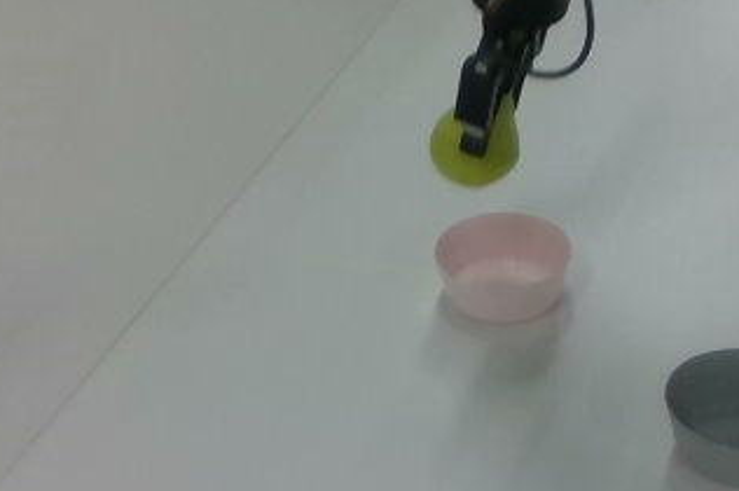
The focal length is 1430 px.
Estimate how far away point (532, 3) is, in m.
1.021
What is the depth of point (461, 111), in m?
1.074
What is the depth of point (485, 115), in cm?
106.2
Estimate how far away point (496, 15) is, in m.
1.035
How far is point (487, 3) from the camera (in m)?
1.035
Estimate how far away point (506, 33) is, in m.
1.041
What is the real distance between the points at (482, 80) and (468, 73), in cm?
1.2
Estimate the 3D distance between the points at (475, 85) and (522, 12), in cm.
6.2
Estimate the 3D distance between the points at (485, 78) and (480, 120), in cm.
4.2
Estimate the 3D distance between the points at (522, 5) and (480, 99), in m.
0.075
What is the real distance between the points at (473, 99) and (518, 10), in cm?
7.3
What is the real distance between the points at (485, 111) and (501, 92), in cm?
3.0
